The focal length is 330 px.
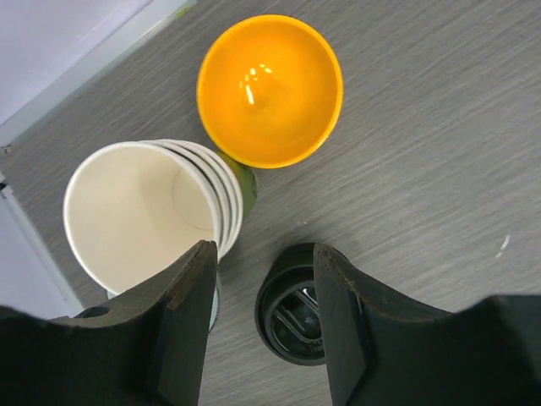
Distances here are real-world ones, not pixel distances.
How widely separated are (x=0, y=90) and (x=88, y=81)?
0.085m

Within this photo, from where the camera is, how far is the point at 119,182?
0.207 meters

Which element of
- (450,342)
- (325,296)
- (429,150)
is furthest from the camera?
(429,150)

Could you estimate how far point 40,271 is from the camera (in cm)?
43.3

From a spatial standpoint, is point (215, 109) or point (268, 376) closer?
point (215, 109)

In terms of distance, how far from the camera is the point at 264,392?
1.197ft

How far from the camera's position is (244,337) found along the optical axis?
1.169 feet

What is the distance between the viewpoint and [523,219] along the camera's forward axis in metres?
0.283

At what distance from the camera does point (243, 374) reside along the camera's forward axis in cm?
36.6

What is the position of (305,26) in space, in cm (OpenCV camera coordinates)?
(2.5, -12.7, 23.6)

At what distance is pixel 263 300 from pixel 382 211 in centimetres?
13.4

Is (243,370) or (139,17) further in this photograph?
(243,370)

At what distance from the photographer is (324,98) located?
10.22 inches

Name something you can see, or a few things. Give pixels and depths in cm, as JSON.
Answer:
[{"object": "black plastic lid", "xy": [292, 317], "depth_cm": 26.8}]

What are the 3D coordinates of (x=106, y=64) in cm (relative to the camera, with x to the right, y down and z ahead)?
(-17.2, -14.7, 34.4)

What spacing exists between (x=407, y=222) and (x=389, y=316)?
0.261 metres

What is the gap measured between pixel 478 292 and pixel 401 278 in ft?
0.225

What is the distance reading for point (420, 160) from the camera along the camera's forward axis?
0.953 ft
